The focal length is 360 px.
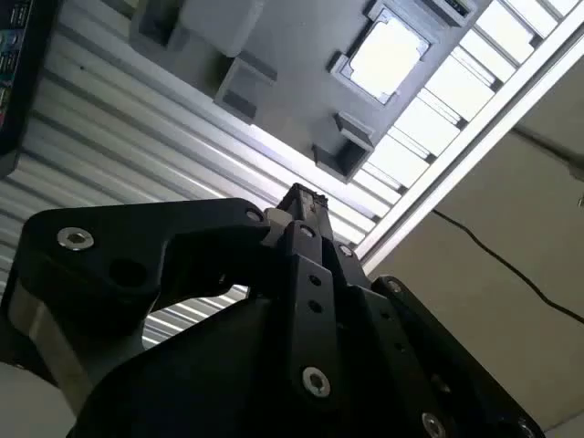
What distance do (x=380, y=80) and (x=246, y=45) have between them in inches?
4.22

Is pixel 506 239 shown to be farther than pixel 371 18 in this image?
Yes

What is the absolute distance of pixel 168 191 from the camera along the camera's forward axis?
352 millimetres

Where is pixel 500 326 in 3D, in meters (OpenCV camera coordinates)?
(0.932, 0.480, 1.593)

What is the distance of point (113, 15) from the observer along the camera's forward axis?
27.2 cm

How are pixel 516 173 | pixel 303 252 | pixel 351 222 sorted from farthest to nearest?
pixel 516 173 > pixel 351 222 > pixel 303 252

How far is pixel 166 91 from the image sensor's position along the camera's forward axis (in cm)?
30.2

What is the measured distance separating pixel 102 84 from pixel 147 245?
0.913 ft

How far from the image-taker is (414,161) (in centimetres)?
33.9

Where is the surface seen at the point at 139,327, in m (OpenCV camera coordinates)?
(-0.031, 0.022, 0.073)

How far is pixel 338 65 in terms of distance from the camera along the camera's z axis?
0.279 m

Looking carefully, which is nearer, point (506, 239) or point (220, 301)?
point (220, 301)

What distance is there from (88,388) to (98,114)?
30.7cm

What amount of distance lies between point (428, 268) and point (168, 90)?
1.310m

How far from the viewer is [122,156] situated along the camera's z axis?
1.087 ft

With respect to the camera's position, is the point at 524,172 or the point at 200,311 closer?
the point at 200,311

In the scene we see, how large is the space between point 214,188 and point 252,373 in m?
0.297

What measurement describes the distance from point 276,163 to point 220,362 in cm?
28.3

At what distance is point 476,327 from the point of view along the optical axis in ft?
5.230

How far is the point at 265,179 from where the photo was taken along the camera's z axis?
1.139 ft

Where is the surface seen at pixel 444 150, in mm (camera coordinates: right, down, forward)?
(143, -64, 335)

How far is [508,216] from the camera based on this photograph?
112.8 centimetres

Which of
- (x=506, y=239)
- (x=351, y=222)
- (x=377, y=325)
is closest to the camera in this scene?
(x=377, y=325)
